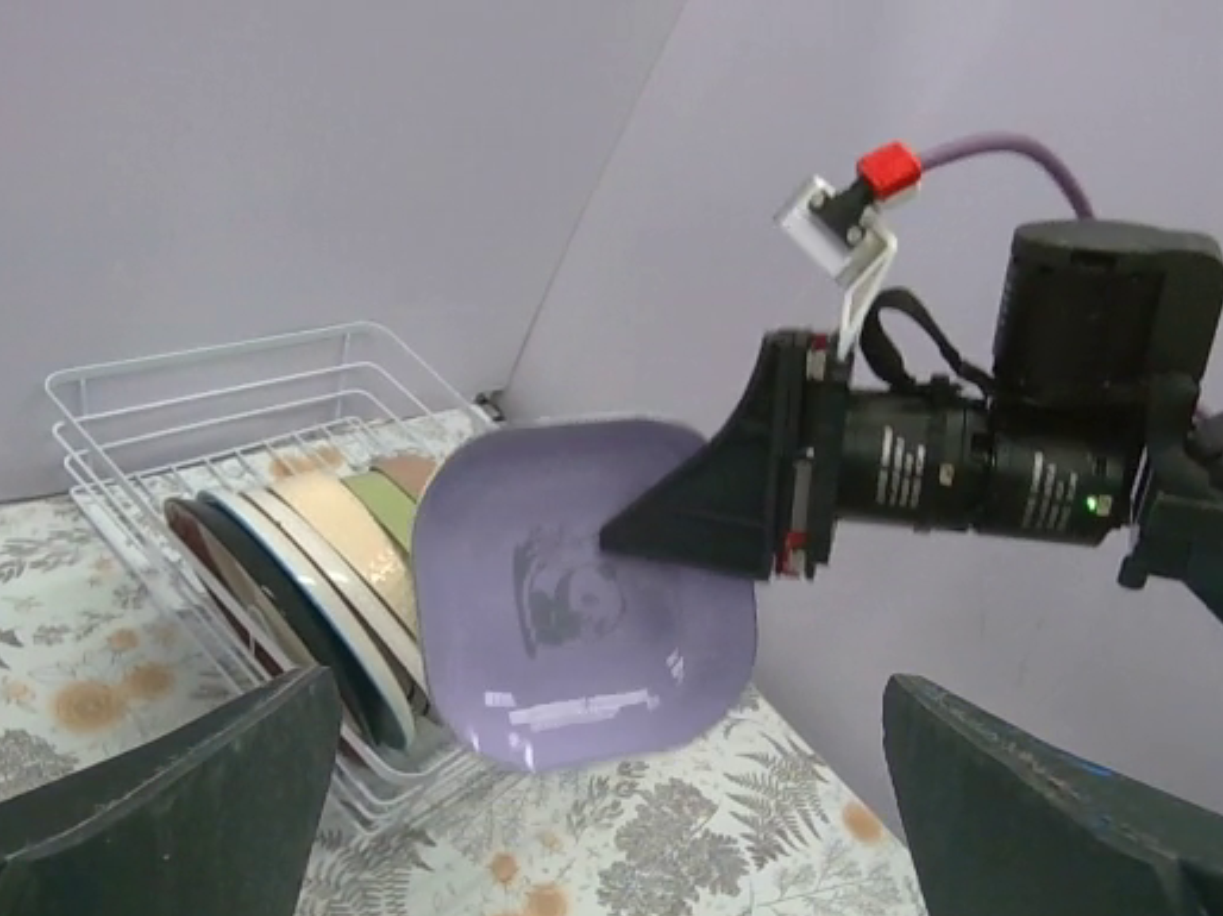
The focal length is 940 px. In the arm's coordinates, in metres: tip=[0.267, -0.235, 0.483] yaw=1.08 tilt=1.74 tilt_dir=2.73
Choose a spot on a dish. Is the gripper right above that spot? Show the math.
Dish: pixel (569, 653)
Where the gripper would land: below the picture
Gap right in the picture ≈ 0.061 m
Gap up in the picture ≈ 0.192 m
Picture right, in the arm's axes = (cos(yaw), sin(yaw)) = (cos(1.08), sin(1.08)) = (0.471, 0.882)
Picture up, in the arm's axes = (-sin(yaw), cos(yaw)) = (-0.882, 0.471)
Move = gap right × picture right + gap up × picture up = 0.061 × (0.471, 0.882) + 0.192 × (-0.882, 0.471) = (-0.141, 0.144) m
Target = tip + move = (0.267, -0.235) + (-0.141, 0.144) = (0.126, -0.091) m
Length of the move = √((-0.141)² + 0.144²) = 0.202 m
Lined up (within 0.02 m)? 0.202 ≥ 0.02, so no
